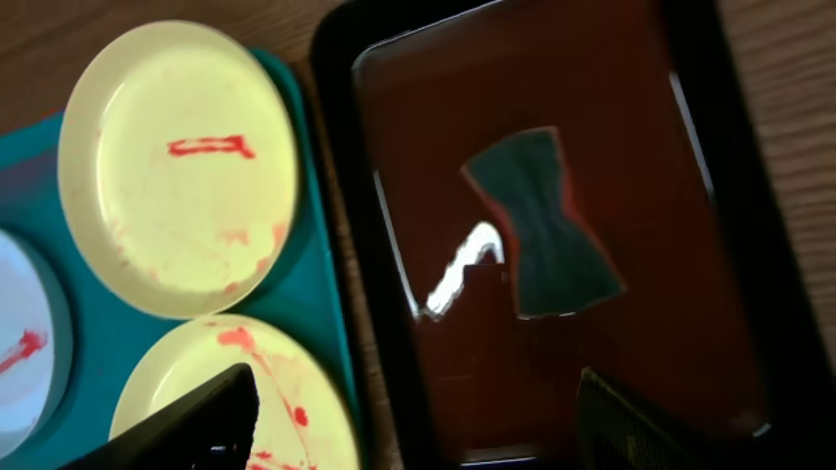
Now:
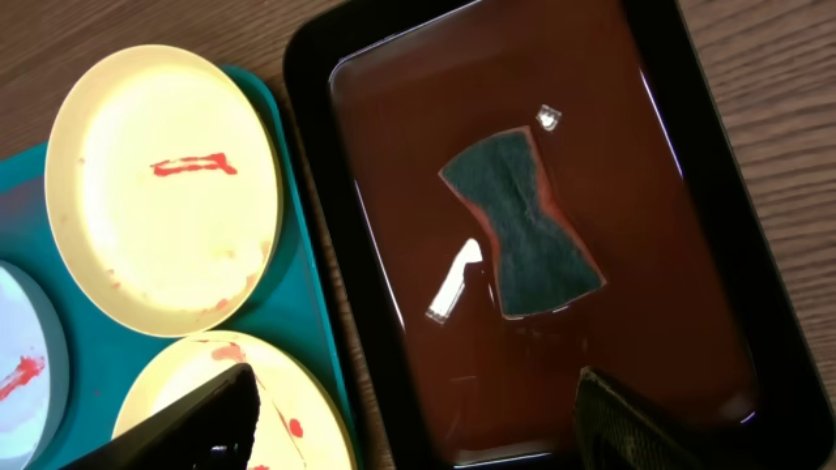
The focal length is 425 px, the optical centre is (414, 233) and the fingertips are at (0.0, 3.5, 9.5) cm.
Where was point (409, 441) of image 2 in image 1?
[416, 437]
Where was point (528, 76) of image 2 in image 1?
[554, 76]
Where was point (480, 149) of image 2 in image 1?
[505, 147]
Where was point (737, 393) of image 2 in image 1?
[746, 406]
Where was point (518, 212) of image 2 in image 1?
[542, 214]
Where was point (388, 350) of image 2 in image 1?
[400, 342]
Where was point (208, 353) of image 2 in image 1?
[215, 337]
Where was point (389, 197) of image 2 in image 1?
[410, 190]
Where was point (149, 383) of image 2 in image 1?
[153, 365]
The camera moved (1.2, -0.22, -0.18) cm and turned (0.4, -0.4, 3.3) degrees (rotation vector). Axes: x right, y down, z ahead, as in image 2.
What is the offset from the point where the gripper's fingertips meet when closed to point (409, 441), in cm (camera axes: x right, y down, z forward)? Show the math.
In image 1: (416, 437)
Lens distortion: small
With the camera's turn undone = (416, 437) rotated by (-0.4, 0.4, -3.3) degrees = (431, 440)
Disparity in x = 431 − 409 = 22 px
Pixels from centre = 431 − 414 = 17 px
Depth = (focal length × move right − pixels from centre × move ahead) / disparity = (425 × 1.2 − 17 × (-0.18)) / 22 = (510 − (-3.06)) / 22 = 513.06 / 22 = 23.3 cm
Right of the camera = (x − centre x) × depth / focal length = (409 − 414) × 23.3 / 425 = -0.3 cm
Down from the camera = (y − centre y) × depth / focal length = (441 − 233) × 23.3 / 425 = 11.4 cm
From the fingertips = (right, down, depth) − fingertips = (-0.3, 11.4, 23.3) − (0.0, 3.5, 9.5) = (-0.3, 7.9, 13.8) cm
Between the fingers? no
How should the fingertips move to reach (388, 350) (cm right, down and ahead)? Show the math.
In image 1: (400, 342)
Lens distortion: small
With the camera's turn undone = (400, 342) rotated by (-0.4, 0.4, -3.3) degrees = (409, 346)
Disparity in x = 409 − 388 = 21 px
Pixels from centre = 409 − 414 = -5 px
Depth = (focal length × move right − pixels from centre × move ahead) / disparity = (425 × 1.2 − (-5) × (-0.18)) / 21 = (510 − 0.9) / 21 = 509.1 / 21 = 24.2 cm
Right of the camera = (x − centre x) × depth / focal length = (388 − 414) × 24.2 / 425 = -1.5 cm
Down from the camera = (y − centre y) × depth / focal length = (350 − 233) × 24.2 / 425 = 6.7 cm
From the fingertips = (right, down, depth) − fingertips = (-1.5, 6.7, 24.2) − (0.0, 3.5, 9.5) = (-1.5, 3.2, 14.7) cm
Between the fingers? no
